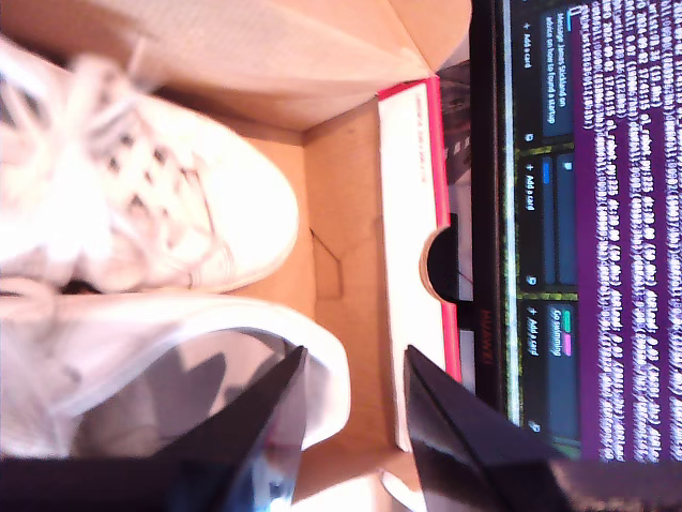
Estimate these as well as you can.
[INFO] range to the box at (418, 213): 0.258 m
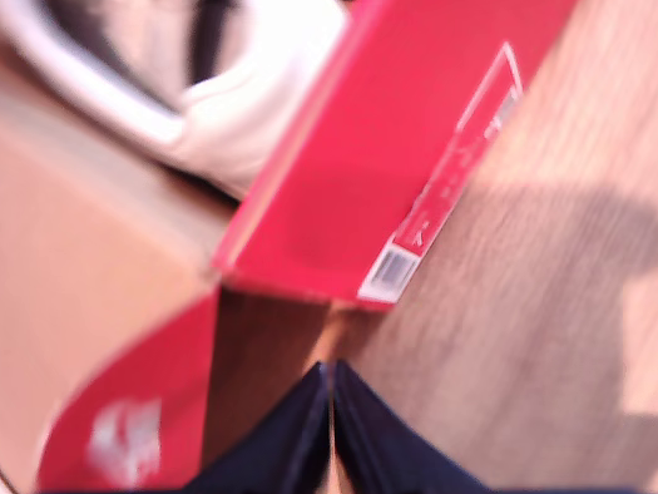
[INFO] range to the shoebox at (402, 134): 0.152 m
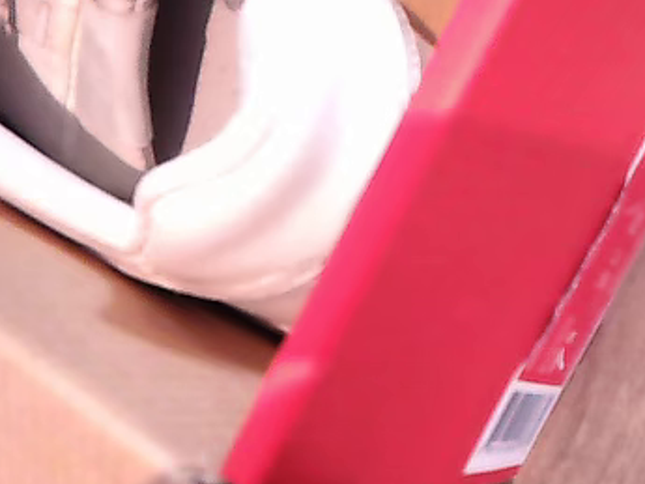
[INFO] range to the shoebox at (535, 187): 0.119 m
